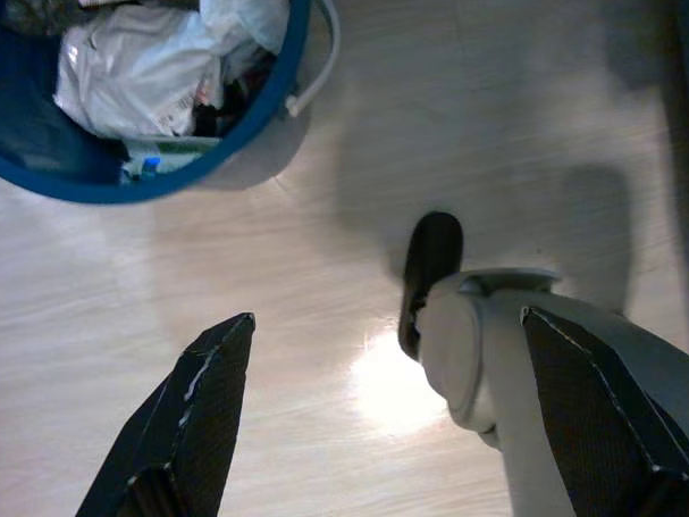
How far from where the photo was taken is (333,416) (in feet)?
2.06

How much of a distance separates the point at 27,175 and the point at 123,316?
1.015 ft

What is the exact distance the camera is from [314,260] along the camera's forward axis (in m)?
0.61

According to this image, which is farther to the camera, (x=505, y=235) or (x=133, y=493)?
(x=505, y=235)

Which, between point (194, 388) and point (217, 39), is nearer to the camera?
point (194, 388)

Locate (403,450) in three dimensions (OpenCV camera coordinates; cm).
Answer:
(8.0, 26.1, 62.9)

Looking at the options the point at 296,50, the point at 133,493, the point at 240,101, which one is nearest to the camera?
the point at 133,493

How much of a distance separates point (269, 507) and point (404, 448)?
0.20m

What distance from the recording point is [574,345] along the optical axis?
89 mm

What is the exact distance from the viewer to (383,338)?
0.62 metres

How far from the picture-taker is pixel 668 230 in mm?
591

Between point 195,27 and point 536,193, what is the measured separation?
1.444 ft

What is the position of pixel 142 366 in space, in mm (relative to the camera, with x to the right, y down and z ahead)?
(-270, 144, 624)

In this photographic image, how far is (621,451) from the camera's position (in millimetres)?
73

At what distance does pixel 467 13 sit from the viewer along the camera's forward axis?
57.5 centimetres

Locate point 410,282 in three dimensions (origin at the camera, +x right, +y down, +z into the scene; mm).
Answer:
(83, 30, 584)

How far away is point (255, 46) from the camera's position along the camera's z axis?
1.364 feet

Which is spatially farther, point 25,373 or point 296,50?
point 25,373

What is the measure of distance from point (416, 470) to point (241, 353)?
0.60 m

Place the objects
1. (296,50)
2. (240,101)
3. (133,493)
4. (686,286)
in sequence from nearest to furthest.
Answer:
(133,493) < (296,50) < (240,101) < (686,286)

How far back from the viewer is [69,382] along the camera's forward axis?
2.054 feet

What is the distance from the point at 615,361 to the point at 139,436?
0.08m

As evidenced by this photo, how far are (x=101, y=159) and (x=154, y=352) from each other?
0.27m
